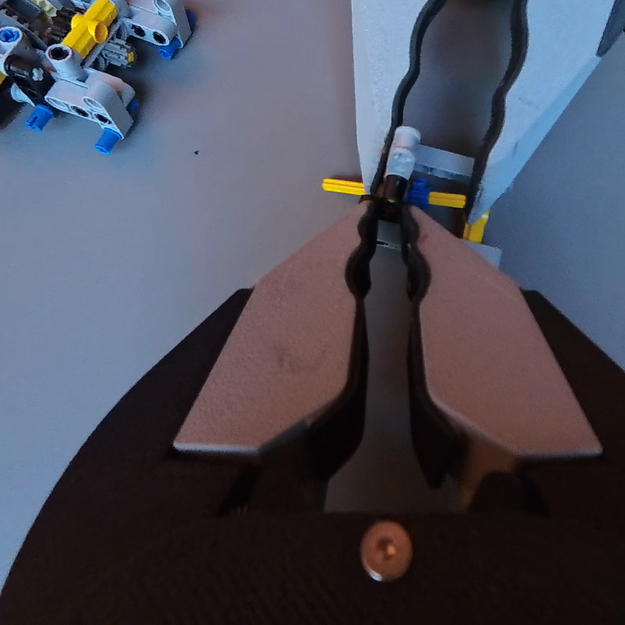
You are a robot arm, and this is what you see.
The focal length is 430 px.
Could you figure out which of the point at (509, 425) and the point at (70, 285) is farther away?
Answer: the point at (70, 285)
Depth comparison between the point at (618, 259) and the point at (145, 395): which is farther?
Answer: the point at (618, 259)
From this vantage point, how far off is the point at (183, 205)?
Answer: 16.7 cm
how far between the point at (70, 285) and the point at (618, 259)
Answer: 20.5 cm
